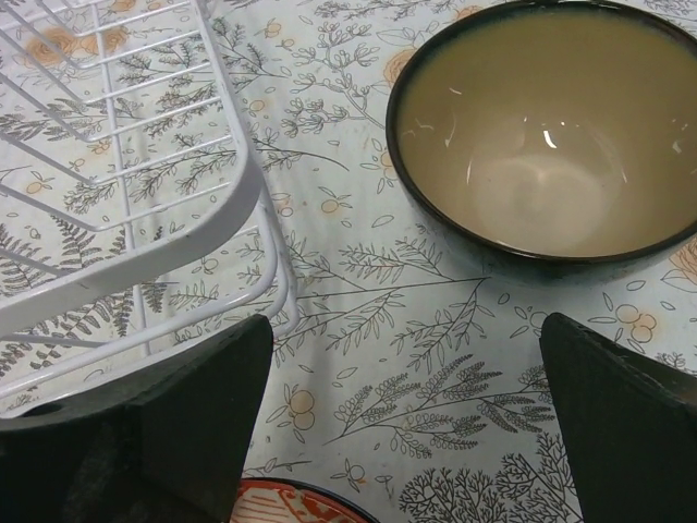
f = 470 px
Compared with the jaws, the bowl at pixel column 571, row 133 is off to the right.
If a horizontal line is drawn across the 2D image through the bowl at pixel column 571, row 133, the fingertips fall below it.
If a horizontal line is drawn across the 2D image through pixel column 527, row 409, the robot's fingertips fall above it.
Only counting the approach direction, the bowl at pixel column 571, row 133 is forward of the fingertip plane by 0.103 m.
